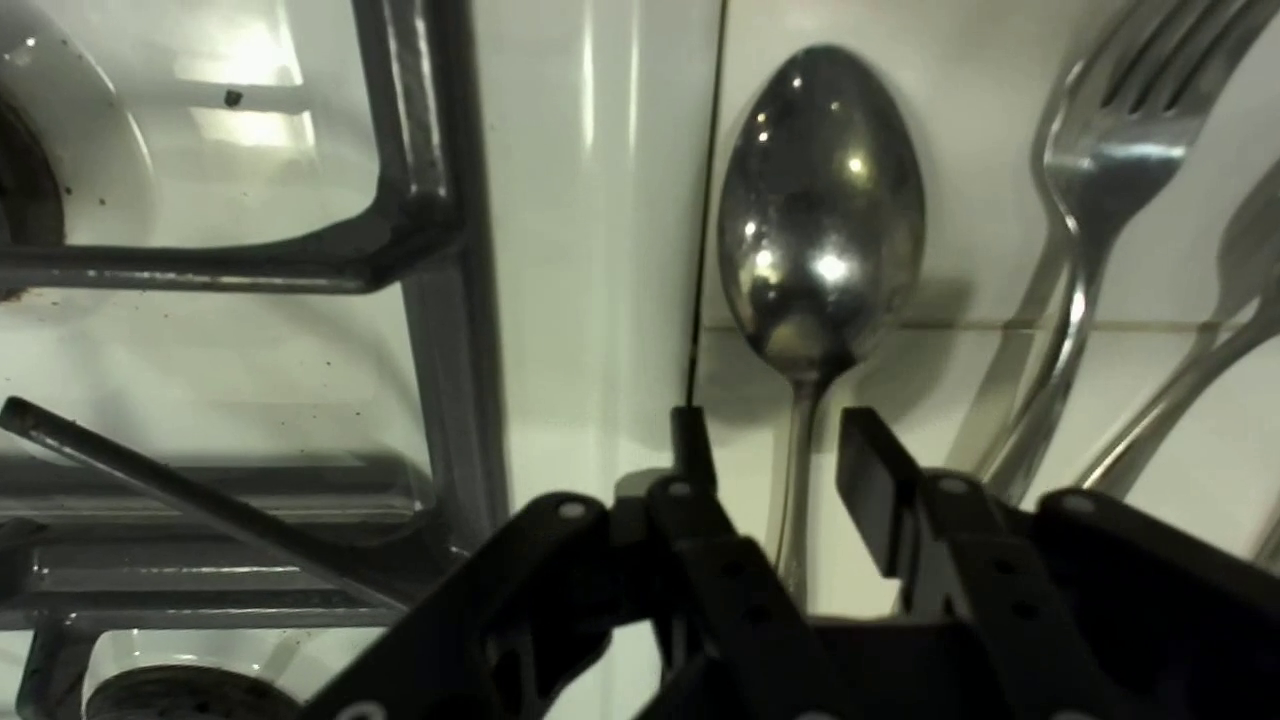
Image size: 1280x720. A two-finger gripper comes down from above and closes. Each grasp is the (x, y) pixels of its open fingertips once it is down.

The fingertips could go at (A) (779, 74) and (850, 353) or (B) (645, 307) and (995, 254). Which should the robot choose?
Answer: B

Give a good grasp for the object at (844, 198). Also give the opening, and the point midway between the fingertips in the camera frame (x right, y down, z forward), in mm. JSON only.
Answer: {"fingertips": [[660, 225], [975, 234]], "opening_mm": 65, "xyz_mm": [35, -27, 149]}

